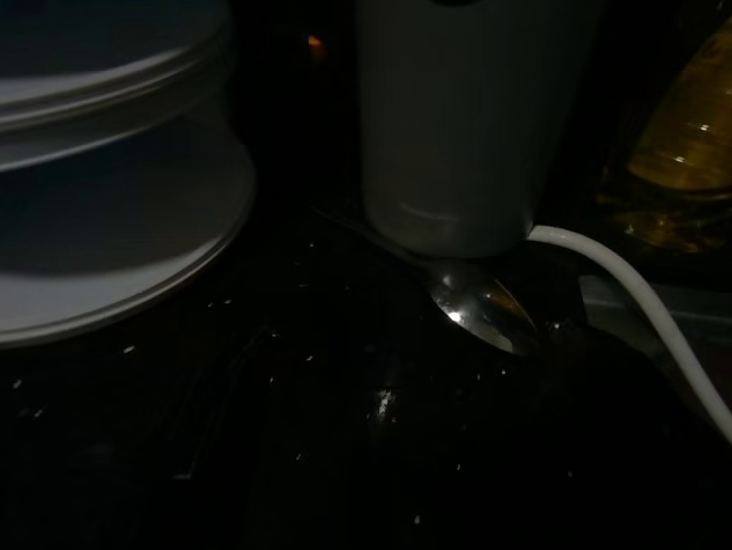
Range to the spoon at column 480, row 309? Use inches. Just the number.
9.6
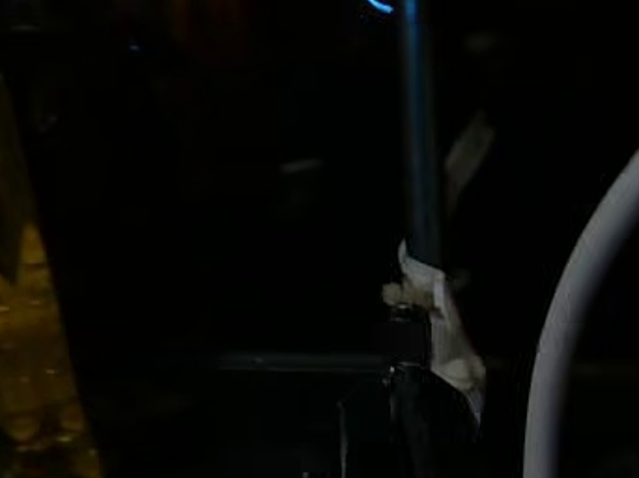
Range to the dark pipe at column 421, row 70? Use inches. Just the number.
10.1
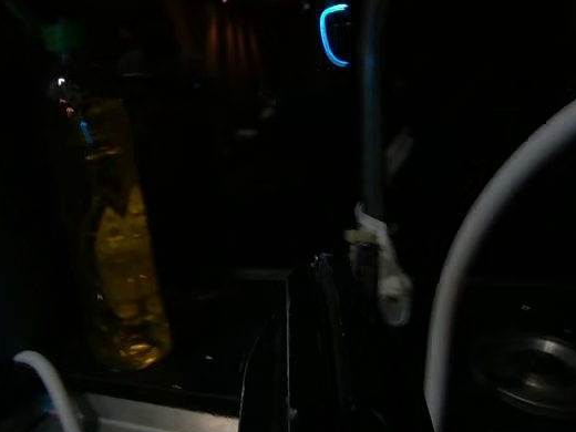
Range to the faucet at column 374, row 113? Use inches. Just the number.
10.0
